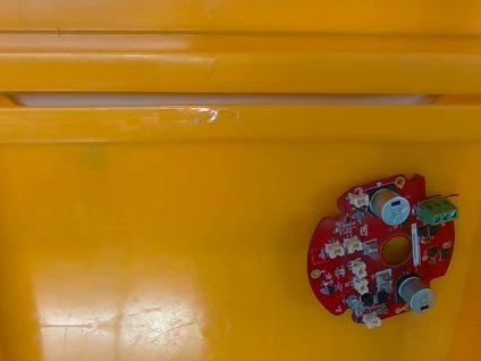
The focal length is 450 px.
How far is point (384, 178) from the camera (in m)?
0.250
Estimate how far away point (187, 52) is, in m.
0.168
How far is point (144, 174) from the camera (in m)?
0.249
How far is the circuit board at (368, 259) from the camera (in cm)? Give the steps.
Real size ≈ 7.6 cm
Edges: (323, 305), (416, 211)
Size in the image = √((416 - 323)² + (305 - 211)²) = 132 px
Distance = focal length × real size / size in the image = 450 × 7.6 / 132 = 25.9 cm
